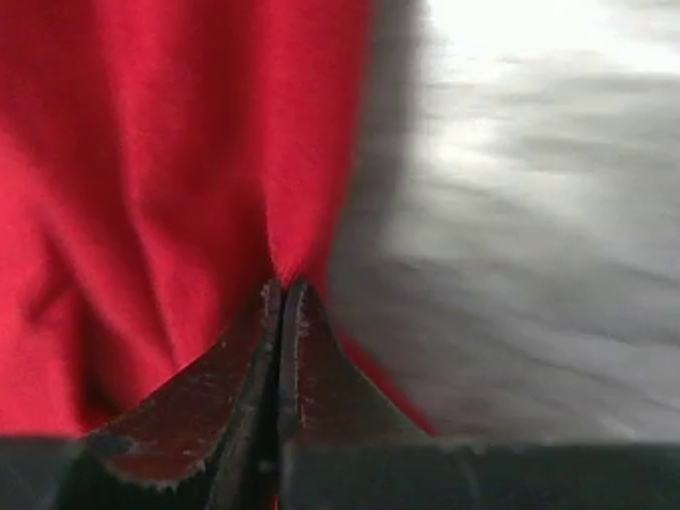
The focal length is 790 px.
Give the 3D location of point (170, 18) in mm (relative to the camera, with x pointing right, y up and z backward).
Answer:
(-30, 42, -135)

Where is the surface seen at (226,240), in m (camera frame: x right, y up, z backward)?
(-0.023, 0.003, -0.156)

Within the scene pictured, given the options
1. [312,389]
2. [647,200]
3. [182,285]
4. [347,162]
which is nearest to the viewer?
[312,389]

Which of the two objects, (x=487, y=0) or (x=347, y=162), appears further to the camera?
(x=347, y=162)

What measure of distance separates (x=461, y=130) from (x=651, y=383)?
53 mm

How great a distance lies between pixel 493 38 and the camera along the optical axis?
11.6 centimetres

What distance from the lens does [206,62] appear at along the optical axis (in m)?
0.138

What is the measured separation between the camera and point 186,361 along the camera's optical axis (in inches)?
6.79

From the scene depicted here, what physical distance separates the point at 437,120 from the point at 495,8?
22mm

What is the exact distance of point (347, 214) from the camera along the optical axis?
149mm

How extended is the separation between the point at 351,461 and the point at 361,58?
103 mm

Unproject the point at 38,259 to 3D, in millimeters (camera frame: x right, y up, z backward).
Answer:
(-78, -1, -202)

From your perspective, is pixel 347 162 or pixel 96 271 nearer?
pixel 347 162

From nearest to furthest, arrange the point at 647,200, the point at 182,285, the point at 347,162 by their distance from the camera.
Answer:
the point at 647,200
the point at 347,162
the point at 182,285

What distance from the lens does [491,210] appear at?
13.2 cm

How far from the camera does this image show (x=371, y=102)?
134 mm

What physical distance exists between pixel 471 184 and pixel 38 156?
9.5 cm

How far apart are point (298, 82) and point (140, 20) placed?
3.5 cm

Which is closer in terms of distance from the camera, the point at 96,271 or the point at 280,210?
the point at 280,210

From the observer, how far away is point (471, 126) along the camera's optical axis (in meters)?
0.126

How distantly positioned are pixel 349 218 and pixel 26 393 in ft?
0.458

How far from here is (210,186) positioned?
15.1 centimetres

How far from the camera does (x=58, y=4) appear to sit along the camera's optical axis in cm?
15.4
